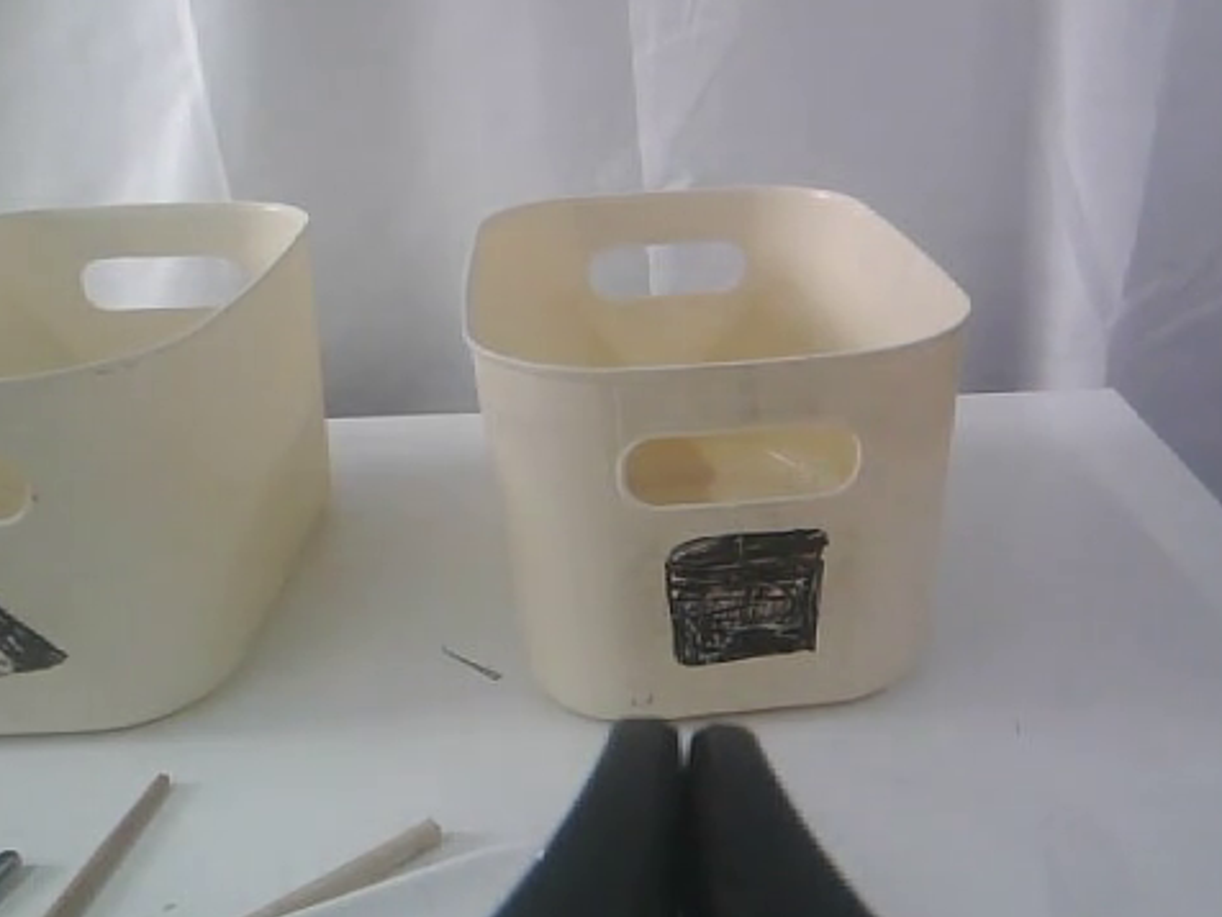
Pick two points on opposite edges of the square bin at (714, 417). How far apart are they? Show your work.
Real size ≈ 14.8 cm
Edges: (496, 465), (950, 439)
Size in pixels = √((950 − 496)² + (465 − 439)²) = 455 px
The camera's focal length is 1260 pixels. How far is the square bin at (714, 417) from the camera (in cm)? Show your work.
Distance = focal length × real size / size in pixels = 1260 × 14.8 / 455 = 41.0 cm
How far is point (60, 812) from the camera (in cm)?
42.8
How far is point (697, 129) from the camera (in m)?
0.736
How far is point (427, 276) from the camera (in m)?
0.770
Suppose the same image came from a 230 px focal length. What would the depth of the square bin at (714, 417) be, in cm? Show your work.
Distance = focal length × real size / size in pixels = 230 × 14.8 / 455 = 7.5 cm
